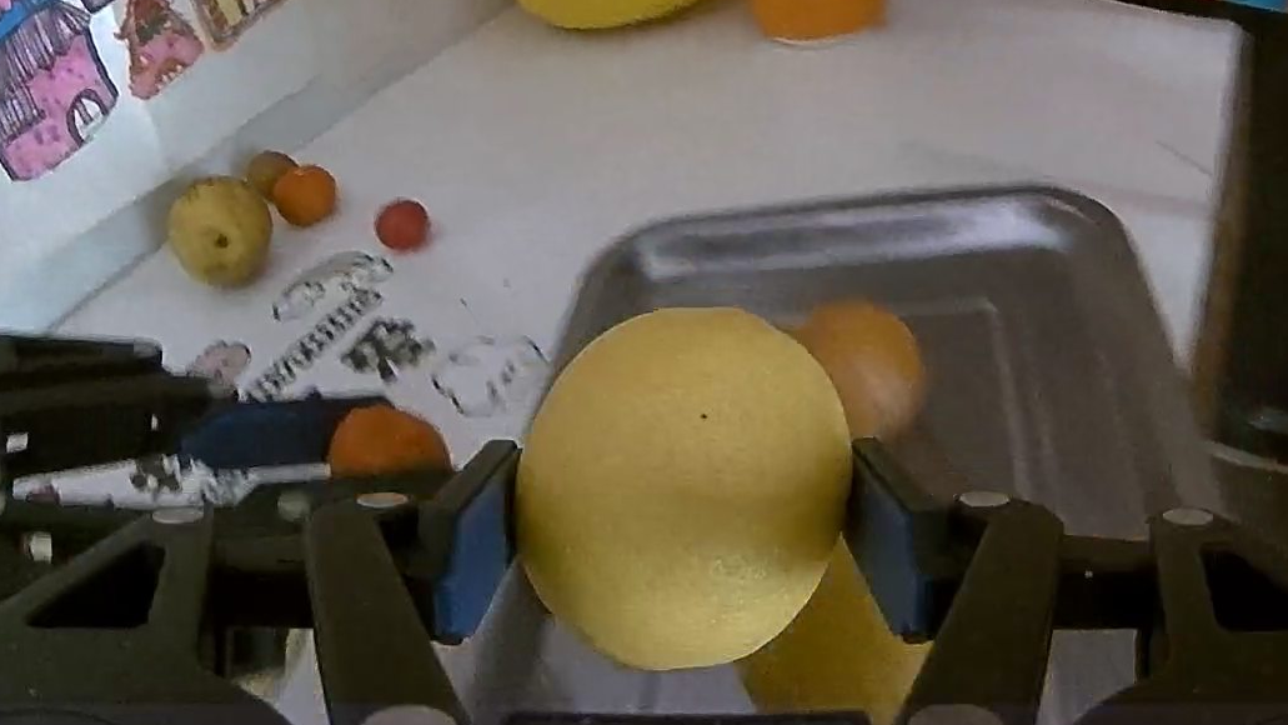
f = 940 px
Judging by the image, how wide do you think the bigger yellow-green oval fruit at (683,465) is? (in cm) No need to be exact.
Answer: 5
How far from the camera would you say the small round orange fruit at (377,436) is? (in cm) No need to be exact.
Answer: 21
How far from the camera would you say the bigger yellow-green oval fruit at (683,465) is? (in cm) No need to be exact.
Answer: 12
